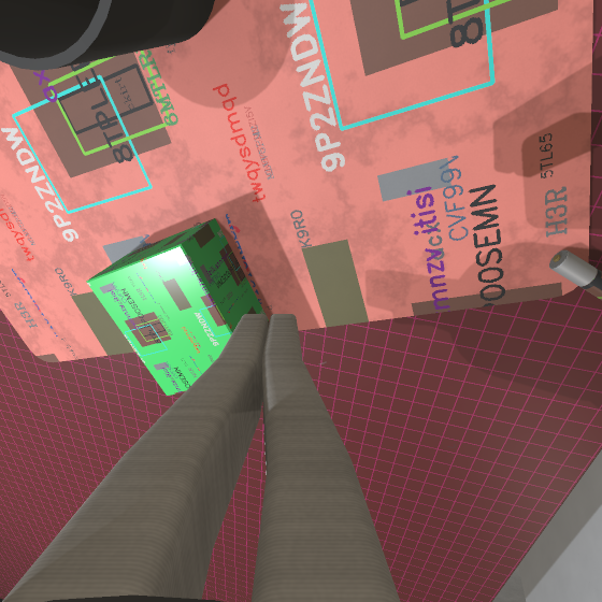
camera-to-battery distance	181 mm
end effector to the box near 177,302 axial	77 mm
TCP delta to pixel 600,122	132 mm to the right, 72 mm up and 57 mm forward
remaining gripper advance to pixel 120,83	102 mm
